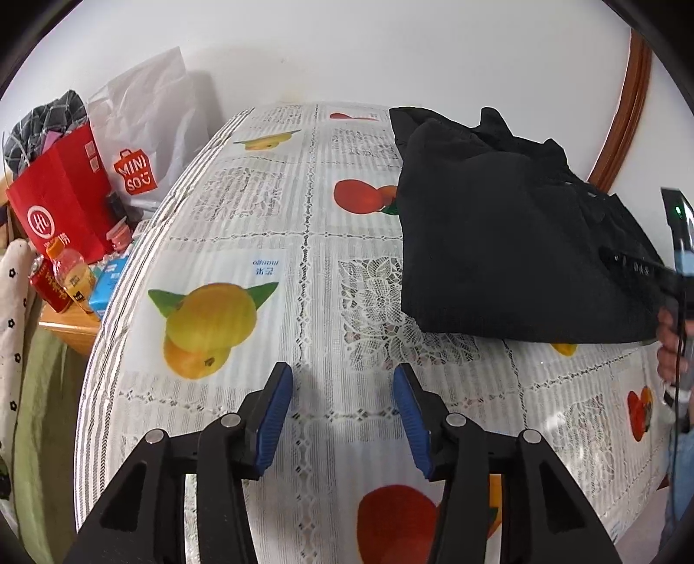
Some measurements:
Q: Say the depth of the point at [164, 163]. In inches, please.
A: ~13.7 in
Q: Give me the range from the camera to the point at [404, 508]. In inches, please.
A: ~3.6 in
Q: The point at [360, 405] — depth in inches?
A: ~4.7 in
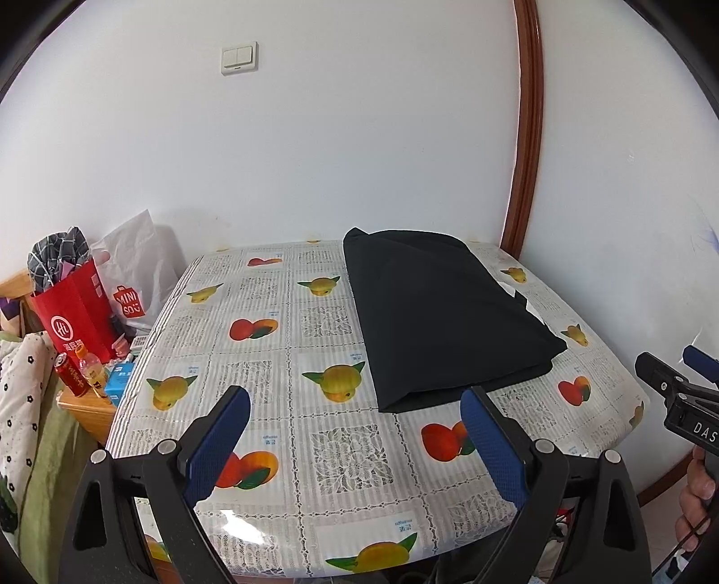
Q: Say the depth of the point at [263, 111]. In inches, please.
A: ~19.2 in
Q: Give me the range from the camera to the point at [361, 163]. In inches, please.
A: ~24.1 in
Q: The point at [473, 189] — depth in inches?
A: ~27.3 in
